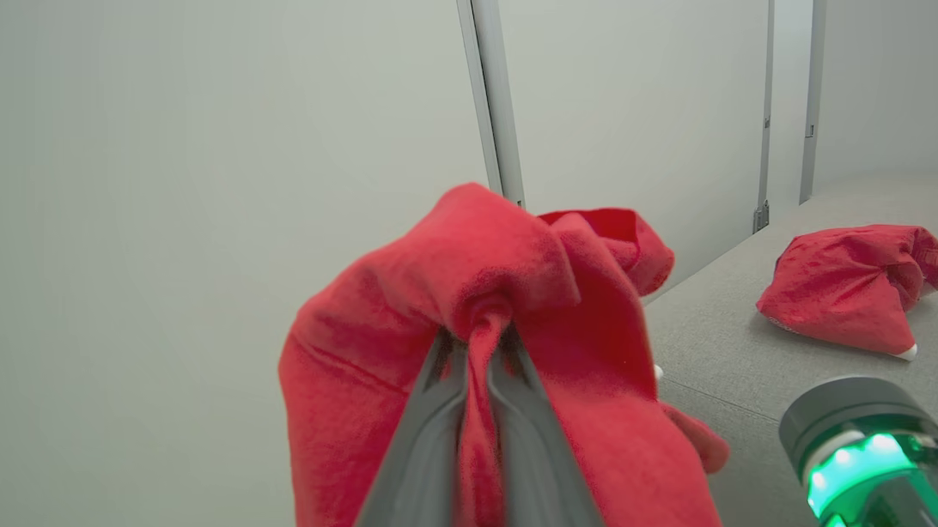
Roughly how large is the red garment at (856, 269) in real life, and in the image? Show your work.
True size ≈ 12.2 cm
Endpoints: (840, 343), (866, 225)
Apparent size = √((866 − 840)² + (343 − 225)²) = 121 px
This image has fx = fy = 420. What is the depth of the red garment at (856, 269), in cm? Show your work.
Distance = focal length × true size ÷ apparent size = 420 × 12.2 ÷ 121 = 42.3 cm
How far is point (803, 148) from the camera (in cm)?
129.0
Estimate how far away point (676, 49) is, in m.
0.946
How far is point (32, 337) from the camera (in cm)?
38.0
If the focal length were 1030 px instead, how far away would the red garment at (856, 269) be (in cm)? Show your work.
Distance = focal length × true size ÷ apparent size = 1030 × 12.2 ÷ 121 = 103.9 cm
